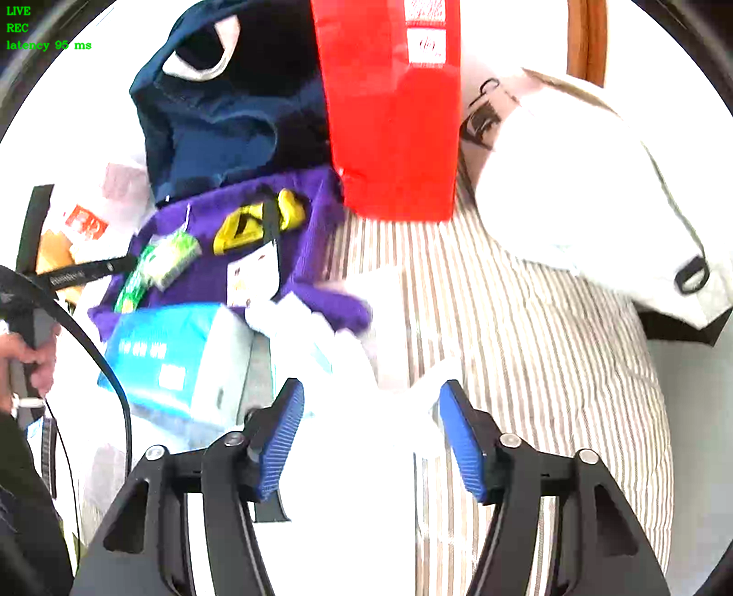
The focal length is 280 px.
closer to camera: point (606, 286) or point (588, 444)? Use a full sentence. Of point (588, 444) and point (606, 286), the one nearer the lens is point (588, 444).
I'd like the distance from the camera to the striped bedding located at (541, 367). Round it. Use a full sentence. In this image, the depth of the striped bedding located at (541, 367) is roughly 0.18 m.
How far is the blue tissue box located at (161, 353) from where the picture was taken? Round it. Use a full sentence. The camera is separated from the blue tissue box located at (161, 353) by 0.17 m.
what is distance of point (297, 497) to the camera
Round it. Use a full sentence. The picture puts point (297, 497) at a depth of 0.16 m.
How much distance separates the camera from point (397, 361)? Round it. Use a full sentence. Measured from the camera, point (397, 361) is 0.20 m away.
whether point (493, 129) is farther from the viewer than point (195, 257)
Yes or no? No.
